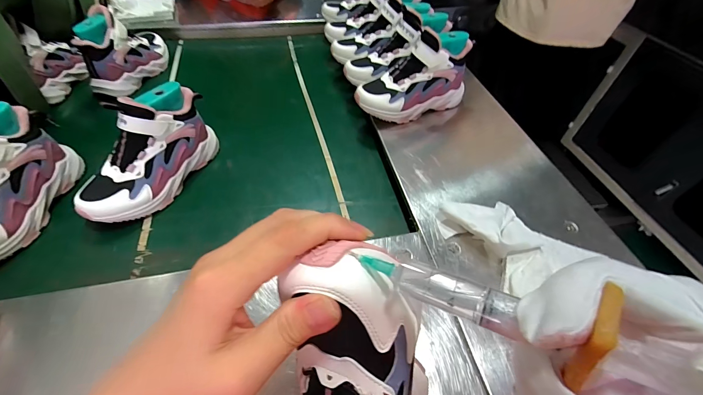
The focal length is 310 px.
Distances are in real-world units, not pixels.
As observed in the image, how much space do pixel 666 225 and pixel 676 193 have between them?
5.19 inches

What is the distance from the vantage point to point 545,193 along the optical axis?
1.697ft

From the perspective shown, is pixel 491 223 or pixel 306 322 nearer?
pixel 306 322

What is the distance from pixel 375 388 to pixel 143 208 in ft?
1.516

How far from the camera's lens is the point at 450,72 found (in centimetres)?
60.6

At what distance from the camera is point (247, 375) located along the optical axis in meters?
0.142

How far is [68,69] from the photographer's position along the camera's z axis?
682mm

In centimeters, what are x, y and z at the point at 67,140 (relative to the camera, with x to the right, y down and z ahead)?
(-63.9, -12.9, 69.3)

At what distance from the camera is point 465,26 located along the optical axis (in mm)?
1288

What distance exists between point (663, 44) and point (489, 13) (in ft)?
2.172

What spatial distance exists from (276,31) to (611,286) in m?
1.028

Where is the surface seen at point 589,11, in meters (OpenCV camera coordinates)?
(0.640, -0.500, 0.829)

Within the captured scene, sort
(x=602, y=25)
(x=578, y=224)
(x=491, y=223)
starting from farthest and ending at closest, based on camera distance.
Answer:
(x=602, y=25) > (x=578, y=224) > (x=491, y=223)

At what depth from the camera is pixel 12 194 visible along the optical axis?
1.417 feet

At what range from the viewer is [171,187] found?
51.1 cm

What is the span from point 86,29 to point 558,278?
85.0cm

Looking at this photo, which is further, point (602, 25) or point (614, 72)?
point (614, 72)

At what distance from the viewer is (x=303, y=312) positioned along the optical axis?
14.9 centimetres

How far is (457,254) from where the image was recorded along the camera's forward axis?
1.431 ft

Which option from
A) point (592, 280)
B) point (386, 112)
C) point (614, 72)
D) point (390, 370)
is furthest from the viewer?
point (614, 72)

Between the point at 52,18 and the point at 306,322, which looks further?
the point at 52,18

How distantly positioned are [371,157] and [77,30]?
615 millimetres

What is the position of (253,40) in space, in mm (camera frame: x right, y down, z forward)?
(-294, -471, 924)
